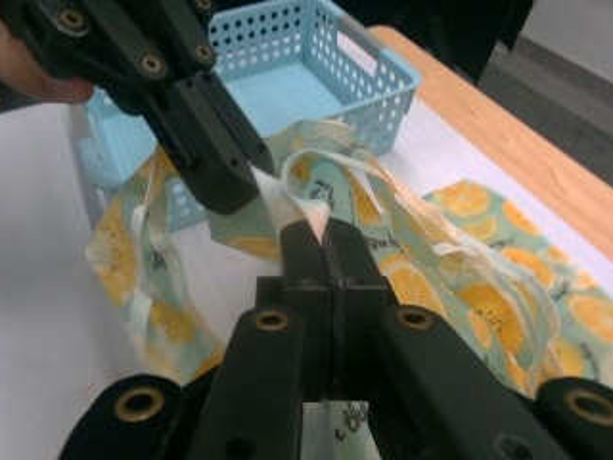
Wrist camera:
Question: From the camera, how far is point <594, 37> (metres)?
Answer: Approximately 1.494 metres.

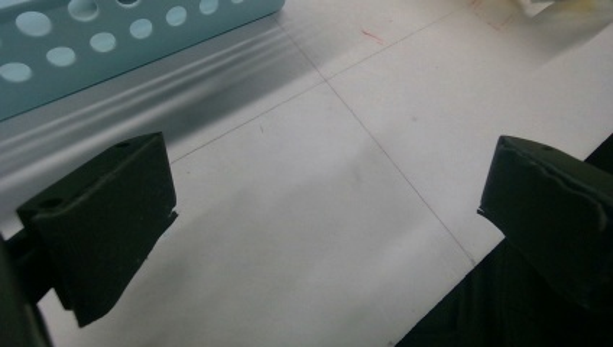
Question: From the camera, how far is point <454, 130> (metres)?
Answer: Approximately 0.155 metres.

